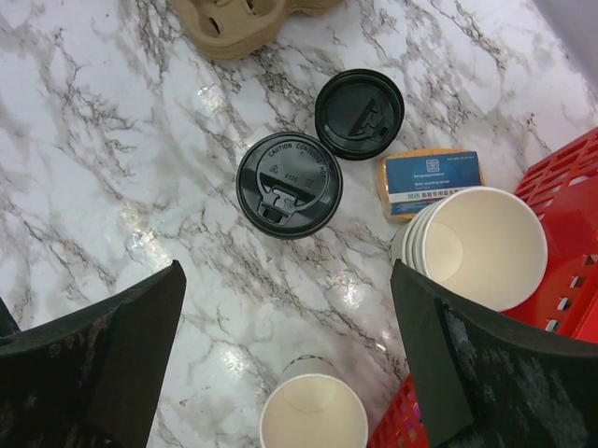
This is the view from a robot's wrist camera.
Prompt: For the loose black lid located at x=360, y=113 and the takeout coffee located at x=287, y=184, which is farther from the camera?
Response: loose black lid

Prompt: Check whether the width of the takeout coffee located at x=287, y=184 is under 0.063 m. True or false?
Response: False.

